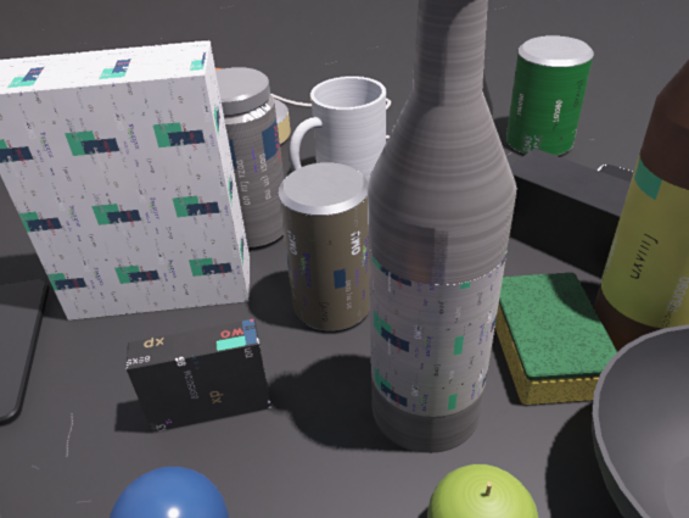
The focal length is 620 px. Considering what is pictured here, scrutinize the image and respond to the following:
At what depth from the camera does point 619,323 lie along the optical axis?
0.456 metres

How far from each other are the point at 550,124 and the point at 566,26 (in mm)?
422

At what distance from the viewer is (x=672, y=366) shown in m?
0.410

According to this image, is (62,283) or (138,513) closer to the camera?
(138,513)

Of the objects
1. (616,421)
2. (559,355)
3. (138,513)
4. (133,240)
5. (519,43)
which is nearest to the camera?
(138,513)

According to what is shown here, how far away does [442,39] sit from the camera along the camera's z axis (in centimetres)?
26.3

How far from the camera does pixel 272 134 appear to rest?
20.97 inches

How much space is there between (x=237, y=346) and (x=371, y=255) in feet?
0.390

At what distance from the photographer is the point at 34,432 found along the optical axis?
43.8cm

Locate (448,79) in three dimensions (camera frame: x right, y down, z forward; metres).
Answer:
(0.045, -0.078, 0.272)

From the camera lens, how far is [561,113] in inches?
25.87

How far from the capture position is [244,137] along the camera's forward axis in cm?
51.3

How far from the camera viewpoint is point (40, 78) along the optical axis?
16.21 inches

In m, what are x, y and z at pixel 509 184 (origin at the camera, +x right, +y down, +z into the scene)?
(0.081, -0.036, 0.307)

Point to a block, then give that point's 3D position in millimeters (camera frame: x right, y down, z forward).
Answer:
(566, 209), at (187, -42, 530)

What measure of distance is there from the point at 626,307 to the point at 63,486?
1.326 ft

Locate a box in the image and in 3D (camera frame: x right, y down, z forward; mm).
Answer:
[119,176], at (-162, -60, 444)

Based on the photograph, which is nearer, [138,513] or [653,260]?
[138,513]

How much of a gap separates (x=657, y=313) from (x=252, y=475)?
29.6 centimetres

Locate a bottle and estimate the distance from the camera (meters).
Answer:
(438, 232), 0.297 meters
